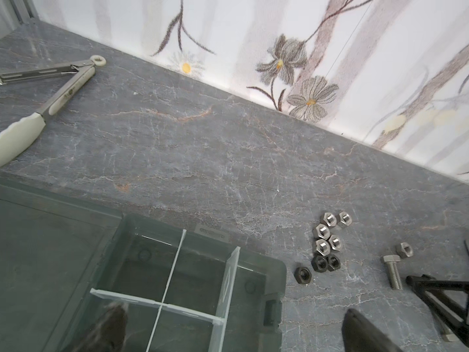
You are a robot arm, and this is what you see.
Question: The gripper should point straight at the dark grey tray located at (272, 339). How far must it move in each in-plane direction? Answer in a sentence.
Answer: You'd go 45 mm right and 152 mm down.

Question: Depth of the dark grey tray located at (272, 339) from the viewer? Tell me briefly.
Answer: About 238 mm.

